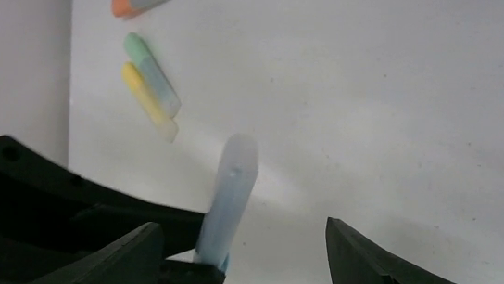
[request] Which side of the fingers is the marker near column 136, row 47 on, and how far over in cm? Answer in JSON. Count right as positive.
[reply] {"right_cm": -12.8}
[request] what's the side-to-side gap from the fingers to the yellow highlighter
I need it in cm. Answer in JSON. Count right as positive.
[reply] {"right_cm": -9.2}
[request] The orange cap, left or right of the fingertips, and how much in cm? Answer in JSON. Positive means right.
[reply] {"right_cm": -15.1}
